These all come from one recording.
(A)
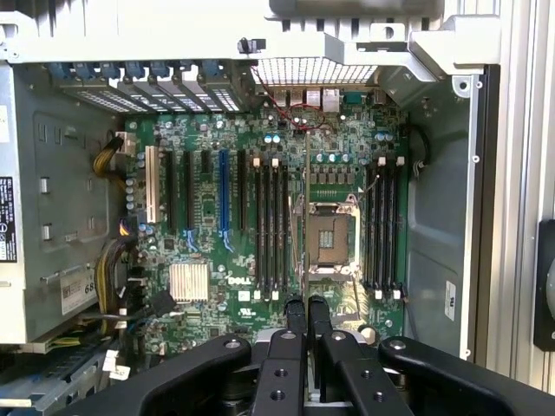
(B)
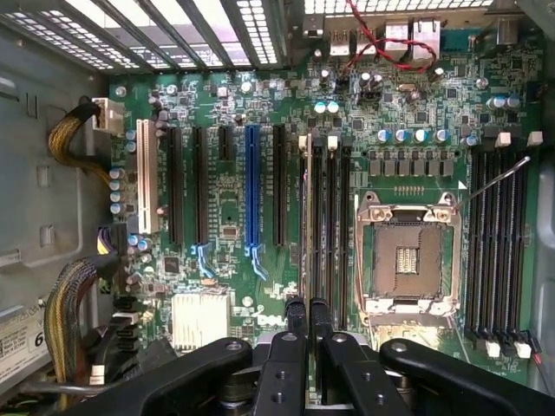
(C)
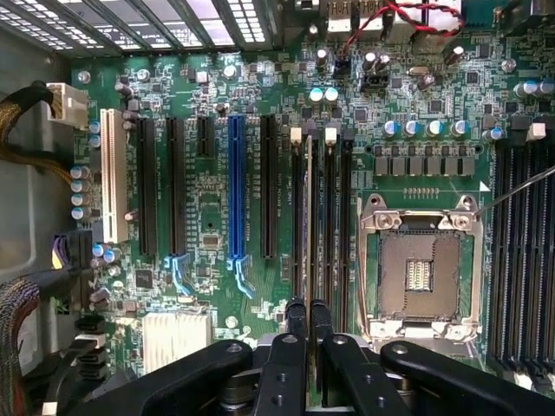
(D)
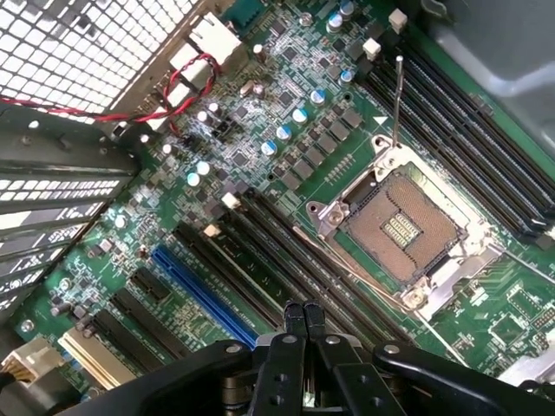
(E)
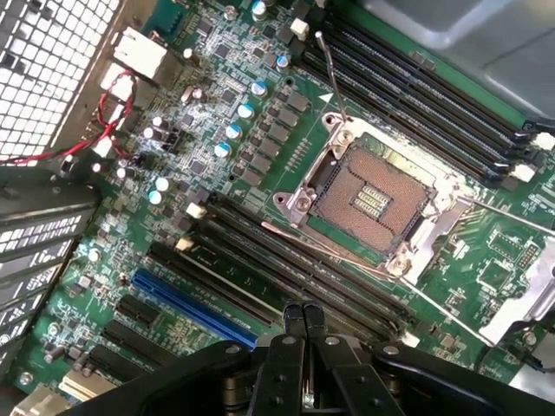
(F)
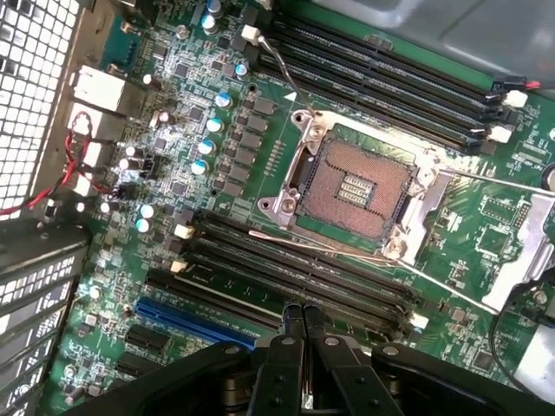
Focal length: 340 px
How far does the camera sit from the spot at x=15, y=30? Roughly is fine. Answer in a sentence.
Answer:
The spot at x=15, y=30 is at a depth of 133 millimeters.
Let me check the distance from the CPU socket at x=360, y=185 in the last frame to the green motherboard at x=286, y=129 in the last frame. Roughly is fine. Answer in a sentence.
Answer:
The distance of the CPU socket at x=360, y=185 in the last frame from the green motherboard at x=286, y=129 in the last frame is about 56 millimeters.
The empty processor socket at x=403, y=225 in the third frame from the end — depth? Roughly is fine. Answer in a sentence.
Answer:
In camera coordinates, the empty processor socket at x=403, y=225 in the third frame from the end has a depth of 208 millimeters.
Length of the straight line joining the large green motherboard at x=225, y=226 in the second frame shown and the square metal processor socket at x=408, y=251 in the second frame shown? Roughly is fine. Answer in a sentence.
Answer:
Measured in 3D, the distance from the large green motherboard at x=225, y=226 in the second frame shown to the square metal processor socket at x=408, y=251 in the second frame shown is 140 millimeters.
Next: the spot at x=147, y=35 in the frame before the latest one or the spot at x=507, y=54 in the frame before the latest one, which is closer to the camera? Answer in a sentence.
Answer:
Of the spot at x=147, y=35 in the frame before the latest one and the spot at x=507, y=54 in the frame before the latest one, the camera is closer to the spot at x=507, y=54 in the frame before the latest one.
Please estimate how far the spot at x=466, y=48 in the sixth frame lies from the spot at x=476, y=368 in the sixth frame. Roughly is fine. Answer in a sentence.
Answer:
The 3D distance between the spot at x=466, y=48 in the sixth frame and the spot at x=476, y=368 in the sixth frame comes to 196 millimeters.
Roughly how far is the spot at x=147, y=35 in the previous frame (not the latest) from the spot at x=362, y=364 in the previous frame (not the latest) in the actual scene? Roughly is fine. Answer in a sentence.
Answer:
From the spot at x=147, y=35 in the previous frame (not the latest) to the spot at x=362, y=364 in the previous frame (not the latest) it is 196 millimeters.
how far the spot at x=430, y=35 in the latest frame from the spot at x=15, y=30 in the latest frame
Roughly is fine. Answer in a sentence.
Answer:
The Euclidean distance from the spot at x=430, y=35 in the latest frame to the spot at x=15, y=30 in the latest frame measures 195 millimeters.
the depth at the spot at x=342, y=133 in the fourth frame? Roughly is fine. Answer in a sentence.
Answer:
In camera coordinates, the spot at x=342, y=133 in the fourth frame has a depth of 200 millimeters.
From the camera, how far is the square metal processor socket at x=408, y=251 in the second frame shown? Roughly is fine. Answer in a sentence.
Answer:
The square metal processor socket at x=408, y=251 in the second frame shown sits 254 millimeters from the camera.
